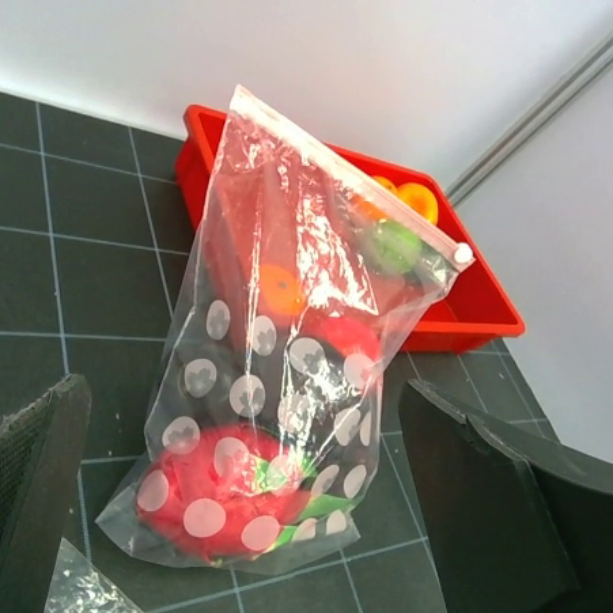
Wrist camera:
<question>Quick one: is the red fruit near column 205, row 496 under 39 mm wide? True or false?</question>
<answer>false</answer>
